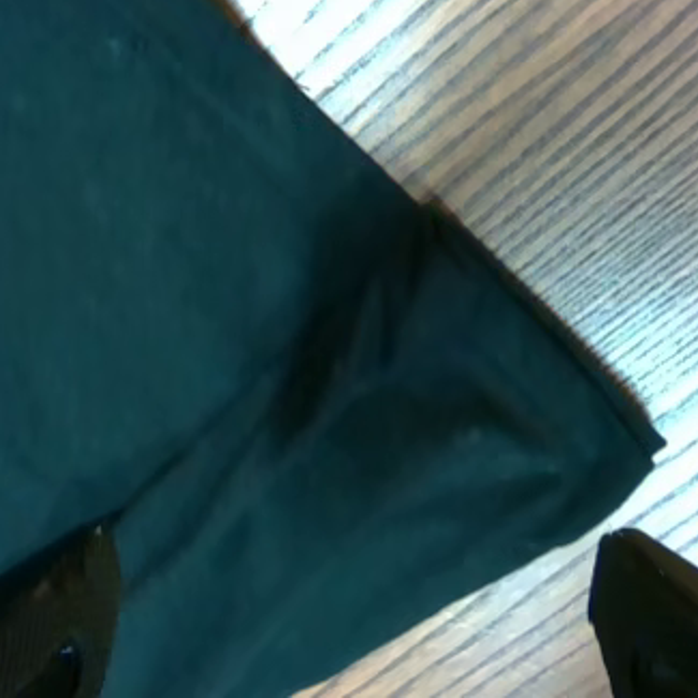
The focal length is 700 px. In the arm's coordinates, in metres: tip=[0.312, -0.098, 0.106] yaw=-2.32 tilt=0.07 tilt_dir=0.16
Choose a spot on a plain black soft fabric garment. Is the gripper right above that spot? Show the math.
Plain black soft fabric garment: pixel (67, 291)
Where the gripper would land: (379, 283)
Error right in the picture ≈ -0.093 m
Error up in the picture ≈ -0.006 m
Picture right, in the arm's axes = (cos(yaw), sin(yaw)) = (cos(-2.32), sin(-2.32)) = (-0.681, -0.732)
Picture up, in the arm's axes = (-sin(yaw), cos(yaw)) = (0.732, -0.681)
Move = error right × picture right + error up × picture up = -0.093 × (-0.681, -0.732) + (-0.006) × (0.732, -0.681) = (0.059, 0.072) m
Target = tip + move = (0.312, -0.098) + (0.059, 0.072) = (0.371, -0.026) m
Length of the move = √(0.059² + 0.072²) = 0.093 m
Lined up (within 0.02 m)? 0.093 ≥ 0.02, so no
